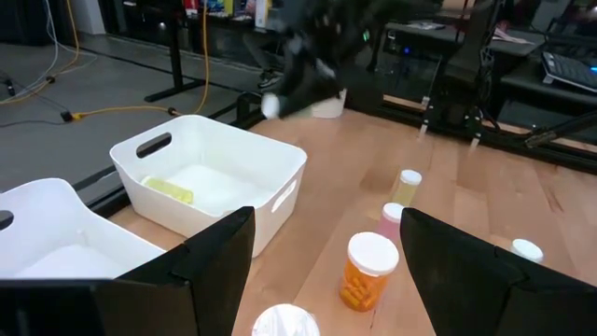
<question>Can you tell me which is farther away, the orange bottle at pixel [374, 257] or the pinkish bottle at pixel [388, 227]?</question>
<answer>pinkish bottle</answer>
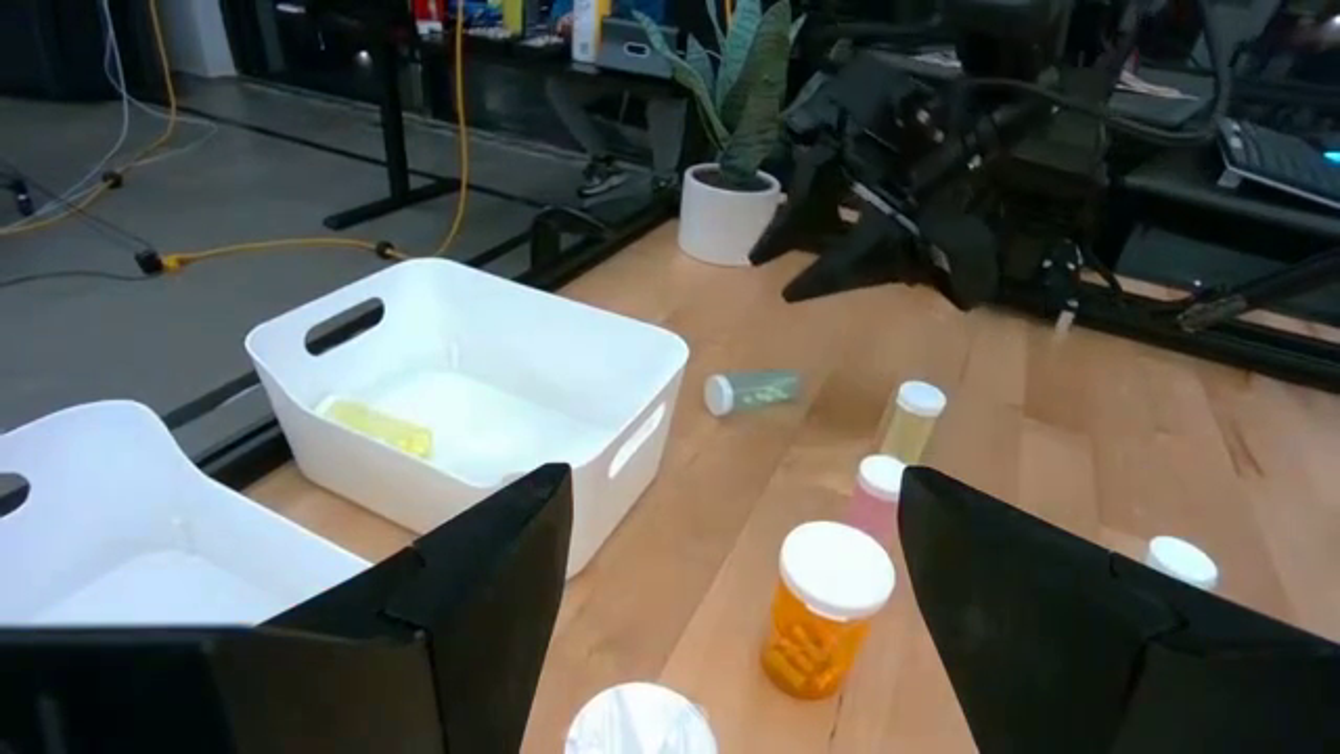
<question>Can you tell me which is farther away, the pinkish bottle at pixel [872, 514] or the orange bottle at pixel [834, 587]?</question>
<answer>pinkish bottle</answer>
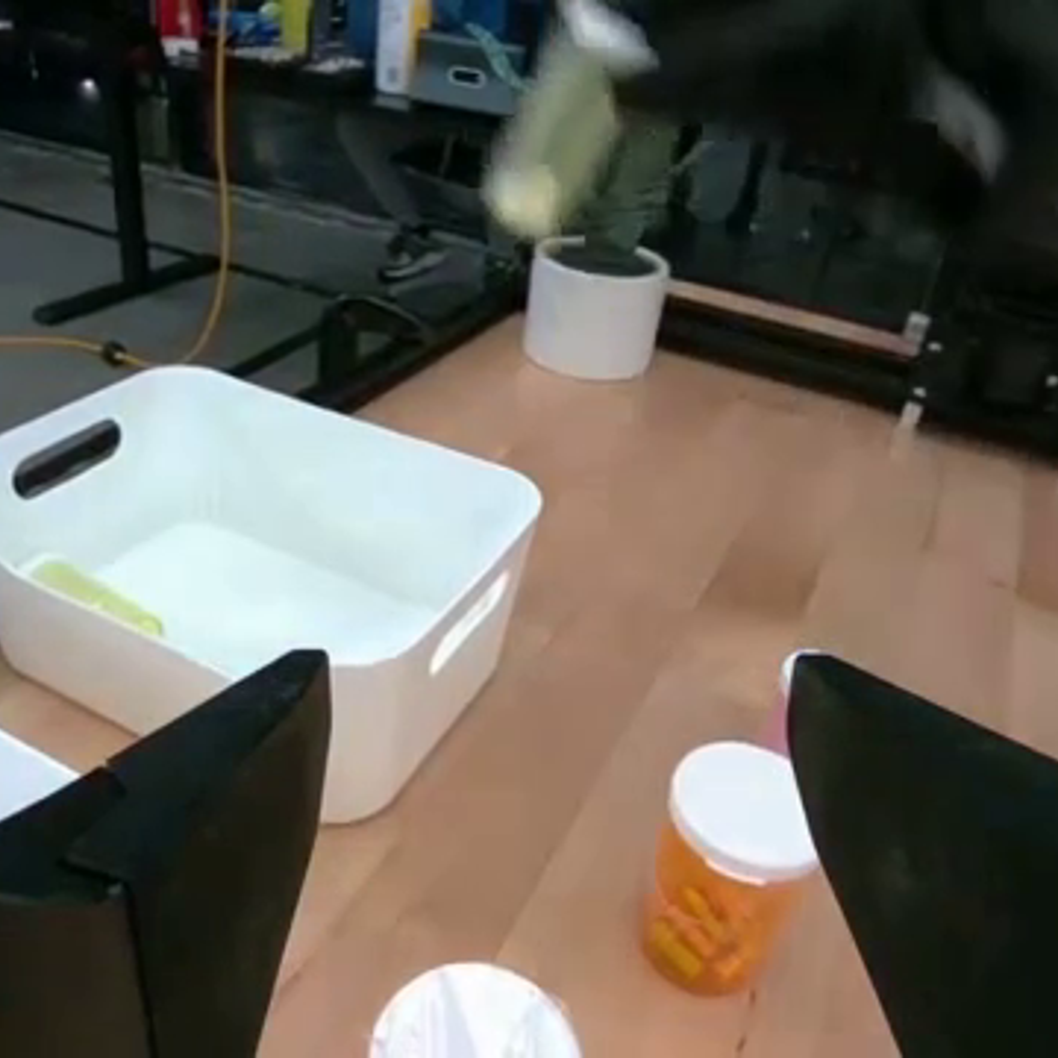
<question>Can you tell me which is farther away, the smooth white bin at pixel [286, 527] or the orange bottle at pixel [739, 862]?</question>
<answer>smooth white bin</answer>
